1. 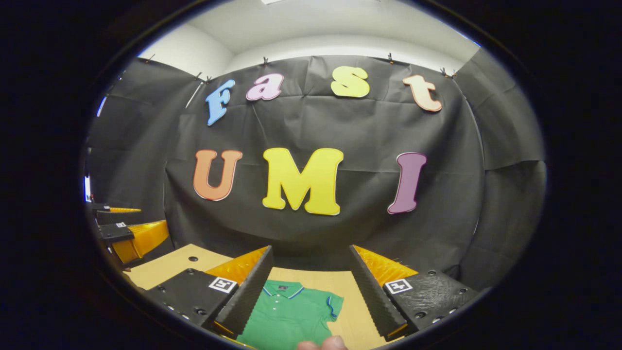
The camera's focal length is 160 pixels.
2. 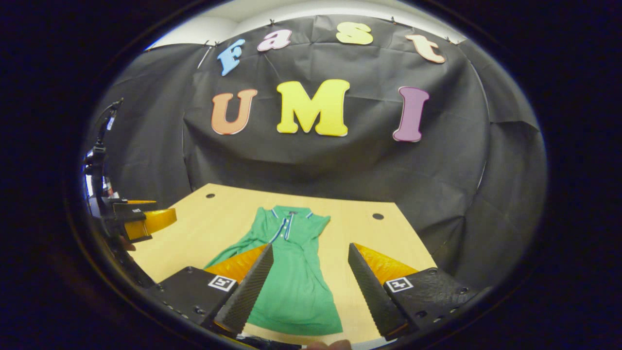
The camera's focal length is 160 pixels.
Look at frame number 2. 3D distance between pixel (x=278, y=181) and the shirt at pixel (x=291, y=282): 626 mm
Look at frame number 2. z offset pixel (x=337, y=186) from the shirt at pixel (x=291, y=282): 482 mm
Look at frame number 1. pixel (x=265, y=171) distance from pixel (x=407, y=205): 673 mm
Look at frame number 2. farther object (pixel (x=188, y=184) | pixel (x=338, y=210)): pixel (x=188, y=184)
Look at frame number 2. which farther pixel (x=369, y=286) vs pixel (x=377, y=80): pixel (x=377, y=80)
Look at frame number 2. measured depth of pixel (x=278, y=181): 853 mm
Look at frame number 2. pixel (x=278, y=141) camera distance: 761 mm
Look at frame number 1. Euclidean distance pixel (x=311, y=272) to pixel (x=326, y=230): 264 mm
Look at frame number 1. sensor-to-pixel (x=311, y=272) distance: 624 mm
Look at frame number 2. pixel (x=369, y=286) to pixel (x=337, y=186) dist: 720 mm
